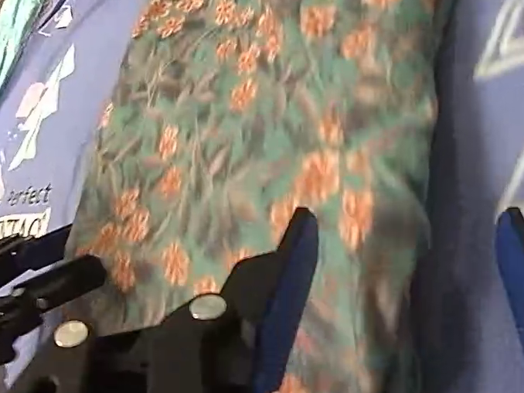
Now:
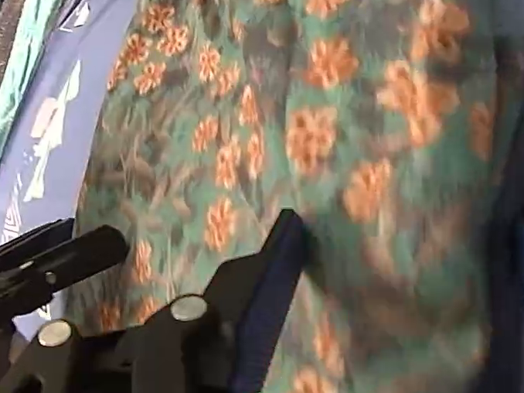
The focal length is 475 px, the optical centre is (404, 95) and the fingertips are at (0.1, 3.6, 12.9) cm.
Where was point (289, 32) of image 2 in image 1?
out of view
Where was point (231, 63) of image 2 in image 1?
[245, 7]
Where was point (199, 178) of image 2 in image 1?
[224, 75]
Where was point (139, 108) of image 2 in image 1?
[163, 45]
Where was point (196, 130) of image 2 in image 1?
[217, 51]
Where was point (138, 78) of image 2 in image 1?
[161, 28]
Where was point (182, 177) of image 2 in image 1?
[208, 79]
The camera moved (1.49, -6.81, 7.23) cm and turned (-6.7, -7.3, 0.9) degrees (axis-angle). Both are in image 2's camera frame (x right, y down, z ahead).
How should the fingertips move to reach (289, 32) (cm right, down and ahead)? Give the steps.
Same point in image 1: out of view, so can't triangulate
Depth by eye ≈ 16.1 cm
Right of the camera = (x − centre x) × depth ÷ focal length = (289 − 404) × 16.1 ÷ 475 = -3.9 cm
Down from the camera = (y − centre y) × depth ÷ focal length = (32 − 95) × 16.1 ÷ 475 = -2.1 cm
Offset = (right, down, depth) − fingertips = (-3.9, -2.1, 16.1) − (0.1, 3.6, 12.9) = (-4.0, -5.7, 3.2) cm
If I closed now, would that point be between the fingertips? no
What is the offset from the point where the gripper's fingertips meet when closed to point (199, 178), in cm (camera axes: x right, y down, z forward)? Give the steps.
Same point in image 1: (224, 75)
Lens distortion: large, but it has little effect on this depth
Without the rotation = (224, 75) rotated by (6.7, 7.3, -0.9) degrees = (288, 23)
Disparity in y = 23 − 178 = -155 px
Pixels from centre = 23 − 95 = -72 px
Depth = (focal length × move down − pixels from centre × move ahead) ÷ disparity = (475 × (-6.81) − (-72) × 7.23) ÷ (-155) = (-3234.75 − (-520.56)) ÷ (-155) = -2714.19 ÷ (-155) = 17.5 cm
Right of the camera ≈ -8.2 cm
Down from the camera ≈ 3.3 cm
Offset = (right, down, depth) − fingertips = (-8.2, 3.3, 17.5) − (0.1, 3.6, 12.9) = (-8.3, -0.3, 4.6) cm
If I closed now, would that point be between the fingertips? no
